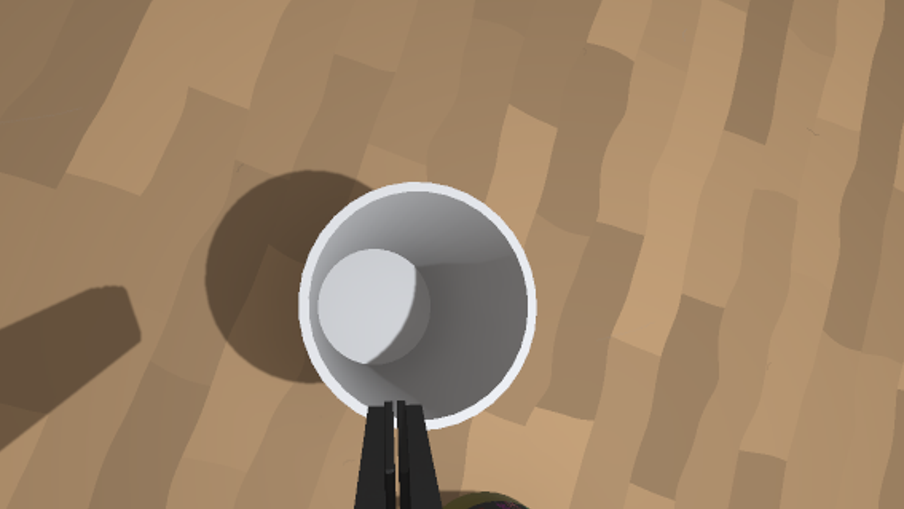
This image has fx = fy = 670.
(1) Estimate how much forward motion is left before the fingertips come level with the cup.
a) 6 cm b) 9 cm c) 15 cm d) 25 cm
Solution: c)
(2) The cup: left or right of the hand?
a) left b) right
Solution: b)
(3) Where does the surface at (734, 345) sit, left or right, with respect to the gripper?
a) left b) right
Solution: b)
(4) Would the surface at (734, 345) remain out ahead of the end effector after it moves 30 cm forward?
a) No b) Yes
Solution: a)
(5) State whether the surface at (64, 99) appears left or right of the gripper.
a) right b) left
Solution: b)
